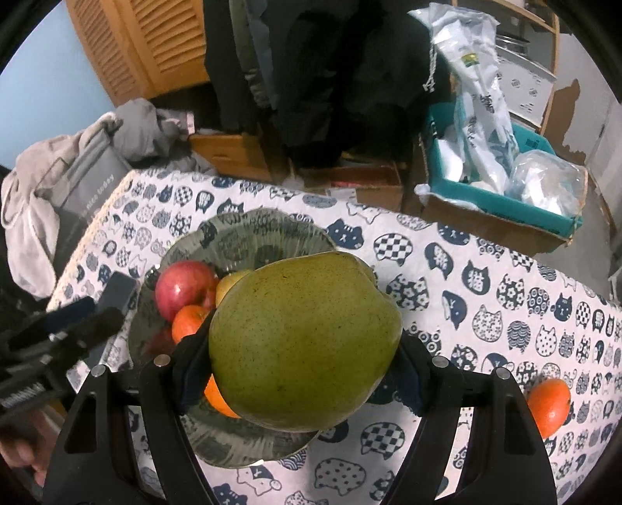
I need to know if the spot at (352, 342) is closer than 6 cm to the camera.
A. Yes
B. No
B.
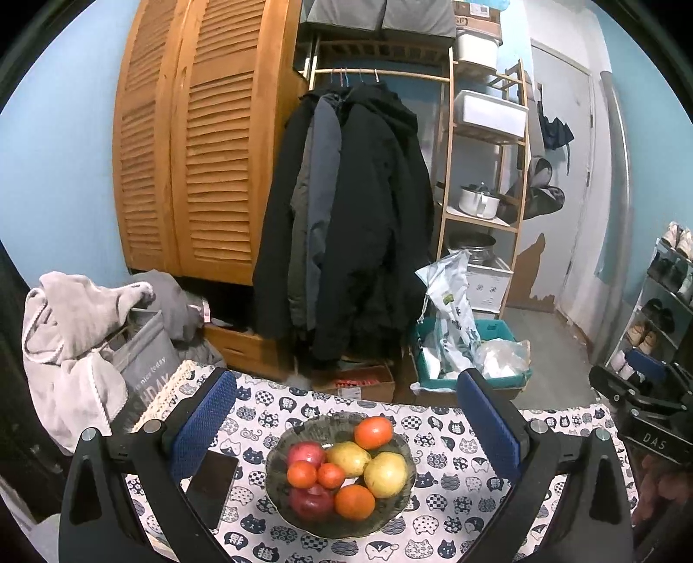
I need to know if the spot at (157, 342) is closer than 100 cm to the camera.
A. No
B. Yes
B.
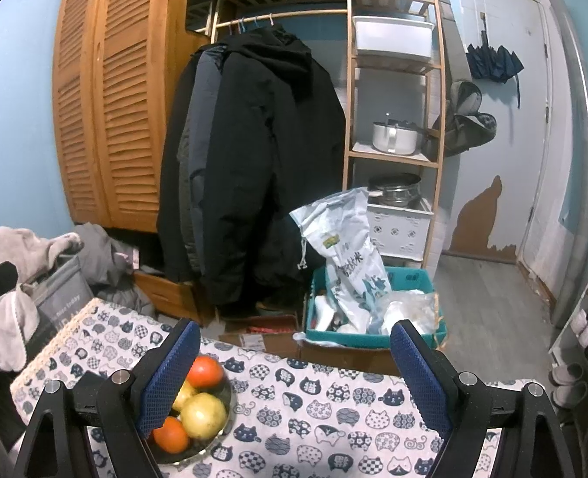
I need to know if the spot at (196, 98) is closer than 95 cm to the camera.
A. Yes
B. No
A.
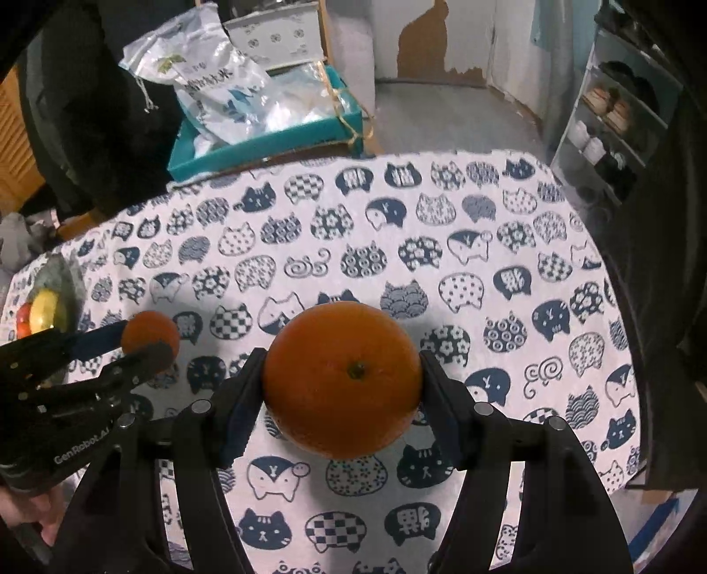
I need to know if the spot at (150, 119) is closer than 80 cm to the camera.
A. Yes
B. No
A.
